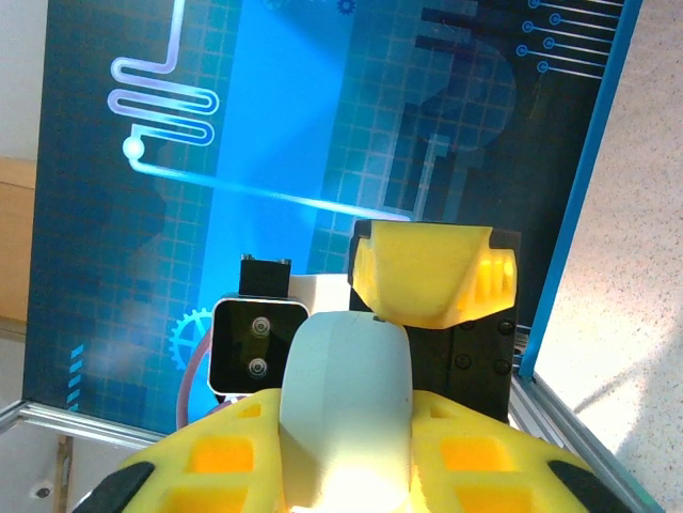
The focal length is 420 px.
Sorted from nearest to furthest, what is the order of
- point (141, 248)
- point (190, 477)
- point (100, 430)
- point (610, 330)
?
1. point (190, 477)
2. point (610, 330)
3. point (141, 248)
4. point (100, 430)

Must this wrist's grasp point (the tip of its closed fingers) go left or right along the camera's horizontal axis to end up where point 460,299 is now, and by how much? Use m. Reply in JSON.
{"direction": "right", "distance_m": 0.027}

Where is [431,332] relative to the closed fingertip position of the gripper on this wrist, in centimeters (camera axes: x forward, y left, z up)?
(7.9, -3.5, 0.5)

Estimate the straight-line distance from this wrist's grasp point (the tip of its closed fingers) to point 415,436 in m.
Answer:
0.021

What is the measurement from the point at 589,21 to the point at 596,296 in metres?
0.450

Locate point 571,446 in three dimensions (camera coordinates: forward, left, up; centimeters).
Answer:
(52.2, -28.9, -23.4)

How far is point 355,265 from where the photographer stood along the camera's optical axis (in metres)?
0.146

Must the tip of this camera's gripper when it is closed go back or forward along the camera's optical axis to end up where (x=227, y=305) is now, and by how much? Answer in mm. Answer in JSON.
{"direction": "forward", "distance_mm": 84}

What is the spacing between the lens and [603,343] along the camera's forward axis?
0.504m

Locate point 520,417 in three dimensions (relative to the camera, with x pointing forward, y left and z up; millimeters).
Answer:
(679, -290, -256)

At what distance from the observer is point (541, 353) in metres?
0.658

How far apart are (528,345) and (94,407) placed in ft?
2.811

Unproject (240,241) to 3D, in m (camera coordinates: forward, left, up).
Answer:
(0.757, 0.185, 0.036)

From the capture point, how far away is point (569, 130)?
688 mm

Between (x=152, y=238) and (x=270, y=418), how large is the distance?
774mm

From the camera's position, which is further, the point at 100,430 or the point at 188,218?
the point at 100,430

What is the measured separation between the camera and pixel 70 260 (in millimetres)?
791

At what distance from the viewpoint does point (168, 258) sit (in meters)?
0.773

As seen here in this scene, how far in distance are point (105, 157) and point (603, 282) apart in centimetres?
82.5

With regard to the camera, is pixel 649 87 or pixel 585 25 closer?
pixel 649 87

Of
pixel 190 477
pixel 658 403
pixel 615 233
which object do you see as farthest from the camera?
pixel 615 233

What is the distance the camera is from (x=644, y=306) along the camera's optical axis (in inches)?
17.63

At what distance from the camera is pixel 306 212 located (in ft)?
2.428

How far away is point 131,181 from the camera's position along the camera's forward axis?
2.476 feet

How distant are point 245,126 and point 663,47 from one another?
604 millimetres

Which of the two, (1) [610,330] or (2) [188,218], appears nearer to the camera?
(1) [610,330]

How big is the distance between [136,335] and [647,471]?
80.8 centimetres
